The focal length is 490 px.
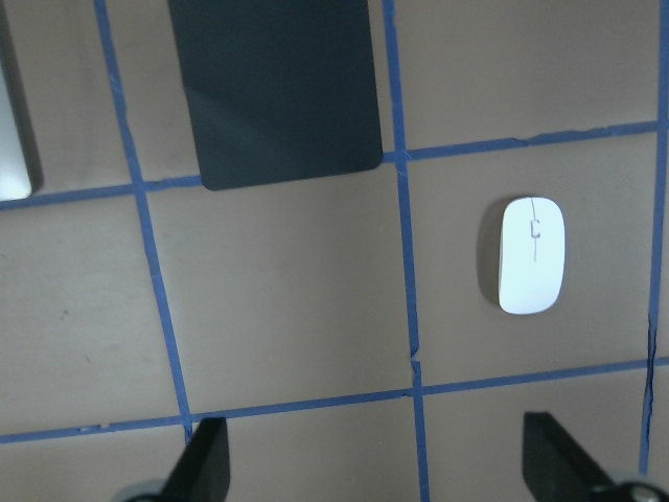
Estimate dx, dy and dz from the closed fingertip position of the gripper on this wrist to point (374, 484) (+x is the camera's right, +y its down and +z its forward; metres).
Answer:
(0.029, 0.194, 0.364)

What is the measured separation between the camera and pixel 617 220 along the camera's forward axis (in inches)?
18.09

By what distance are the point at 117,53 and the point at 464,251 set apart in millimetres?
353

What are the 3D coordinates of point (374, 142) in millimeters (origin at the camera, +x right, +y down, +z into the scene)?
(34, -96, 433)

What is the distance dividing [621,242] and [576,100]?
14.2 centimetres

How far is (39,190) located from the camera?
0.436 m

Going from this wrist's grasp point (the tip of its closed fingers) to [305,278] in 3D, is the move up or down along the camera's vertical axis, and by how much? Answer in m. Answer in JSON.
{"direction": "up", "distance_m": 0.031}

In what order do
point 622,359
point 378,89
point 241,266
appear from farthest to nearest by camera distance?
point 622,359
point 241,266
point 378,89

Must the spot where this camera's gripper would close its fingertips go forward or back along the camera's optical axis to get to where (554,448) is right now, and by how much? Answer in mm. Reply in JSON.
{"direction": "back", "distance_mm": 36}

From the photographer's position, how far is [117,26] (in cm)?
40.4

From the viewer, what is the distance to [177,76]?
41.5 cm

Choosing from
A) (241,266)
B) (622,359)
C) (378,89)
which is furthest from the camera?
(622,359)

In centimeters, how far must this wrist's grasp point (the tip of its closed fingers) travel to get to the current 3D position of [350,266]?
30.5

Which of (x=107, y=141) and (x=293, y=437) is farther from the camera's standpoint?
(x=293, y=437)

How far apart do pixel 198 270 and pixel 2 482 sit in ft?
1.060

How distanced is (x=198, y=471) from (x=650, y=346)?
519mm

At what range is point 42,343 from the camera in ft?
1.550

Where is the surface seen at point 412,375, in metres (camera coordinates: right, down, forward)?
(0.077, 0.127, 0.493)

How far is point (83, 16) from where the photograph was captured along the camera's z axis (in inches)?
15.82

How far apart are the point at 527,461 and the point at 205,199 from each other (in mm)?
364

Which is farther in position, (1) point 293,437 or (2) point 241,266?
(1) point 293,437

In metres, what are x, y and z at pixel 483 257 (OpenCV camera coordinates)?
(0.140, 0.006, 0.464)

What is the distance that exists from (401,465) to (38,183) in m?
0.453

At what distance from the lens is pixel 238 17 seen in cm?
40.3

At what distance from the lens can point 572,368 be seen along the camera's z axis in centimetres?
49.7

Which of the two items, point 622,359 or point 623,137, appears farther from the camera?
point 622,359

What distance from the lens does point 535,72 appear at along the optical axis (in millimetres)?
424
